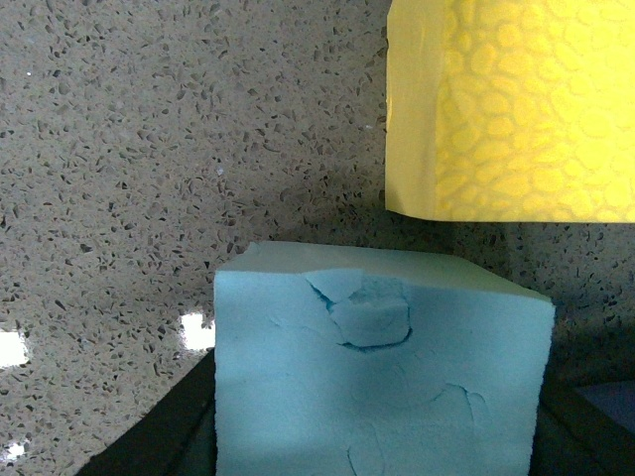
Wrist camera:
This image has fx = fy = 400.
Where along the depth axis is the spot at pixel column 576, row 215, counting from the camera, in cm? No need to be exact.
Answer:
6 cm
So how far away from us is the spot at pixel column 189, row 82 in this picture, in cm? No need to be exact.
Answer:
12 cm
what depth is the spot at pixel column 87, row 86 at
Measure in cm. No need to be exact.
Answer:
12 cm
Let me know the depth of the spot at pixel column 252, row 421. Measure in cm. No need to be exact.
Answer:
7 cm
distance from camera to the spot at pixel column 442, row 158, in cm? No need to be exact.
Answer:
6 cm
